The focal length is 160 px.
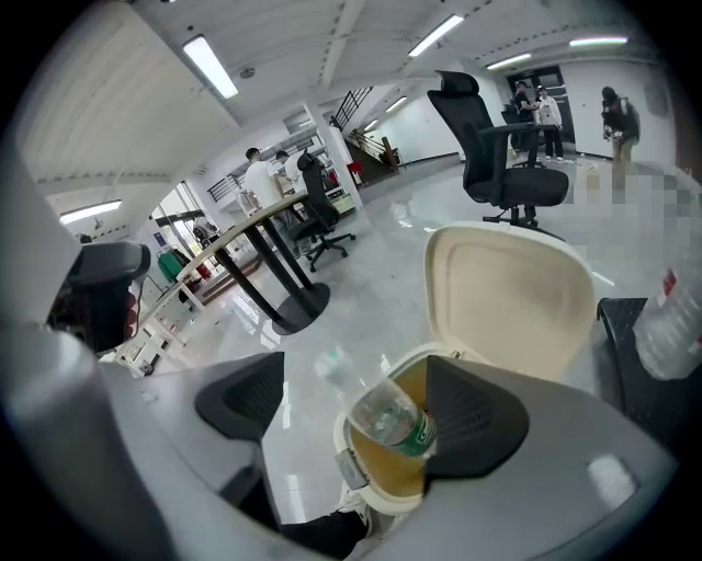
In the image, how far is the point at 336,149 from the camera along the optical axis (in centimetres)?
283.8

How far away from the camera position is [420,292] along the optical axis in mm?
907

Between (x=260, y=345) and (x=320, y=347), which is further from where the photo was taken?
(x=260, y=345)

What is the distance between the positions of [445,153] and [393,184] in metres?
2.262

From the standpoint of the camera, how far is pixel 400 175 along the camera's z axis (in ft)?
12.037

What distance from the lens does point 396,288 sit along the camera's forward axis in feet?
3.323

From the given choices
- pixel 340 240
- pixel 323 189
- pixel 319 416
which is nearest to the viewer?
pixel 319 416

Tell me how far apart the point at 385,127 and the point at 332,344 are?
23.408 ft

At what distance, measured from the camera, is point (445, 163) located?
3.760 meters

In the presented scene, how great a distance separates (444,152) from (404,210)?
3819 millimetres

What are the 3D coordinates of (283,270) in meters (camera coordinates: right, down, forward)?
(-0.429, -0.035, 0.917)

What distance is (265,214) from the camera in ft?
2.013

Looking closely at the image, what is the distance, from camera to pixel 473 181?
0.735m

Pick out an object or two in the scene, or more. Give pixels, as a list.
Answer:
- plastic bottle (387,416)

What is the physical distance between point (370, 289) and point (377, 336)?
38.3cm

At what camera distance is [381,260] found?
1.355m

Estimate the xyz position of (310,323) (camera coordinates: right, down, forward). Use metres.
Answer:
(-0.313, 0.325, 1.078)

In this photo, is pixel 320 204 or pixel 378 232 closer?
pixel 320 204
